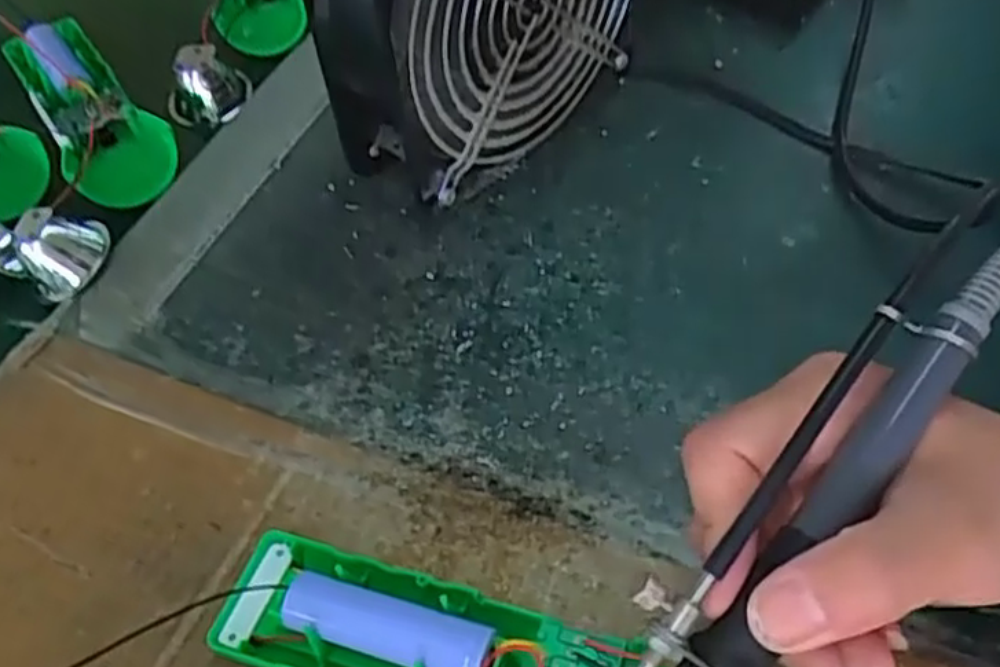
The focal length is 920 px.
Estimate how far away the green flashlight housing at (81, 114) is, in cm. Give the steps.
Opposite edges: (10, 36), (157, 199)
Physical span ~ 10.5 cm
Apparent span = sqrt((157 - 10)**2 + (199 - 36)**2) = 219 px
Depth = focal length * physical span / apparent span = 920 * 10.5 / 219 = 44.1 cm
